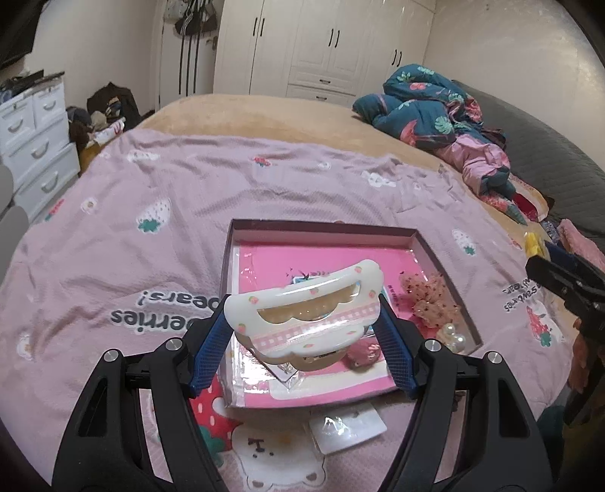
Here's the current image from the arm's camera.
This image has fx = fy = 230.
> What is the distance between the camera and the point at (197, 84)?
Approximately 230.1 cm.
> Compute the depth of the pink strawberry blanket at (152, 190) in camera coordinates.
It's roughly 35.0 cm from the lens.
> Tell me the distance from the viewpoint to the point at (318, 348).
8.7 cm or so.
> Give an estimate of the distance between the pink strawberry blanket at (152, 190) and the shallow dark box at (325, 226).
Straight line: 31.2 cm.
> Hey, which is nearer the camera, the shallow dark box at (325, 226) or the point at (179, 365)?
The point at (179, 365) is closer.
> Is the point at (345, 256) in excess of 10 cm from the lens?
Yep.
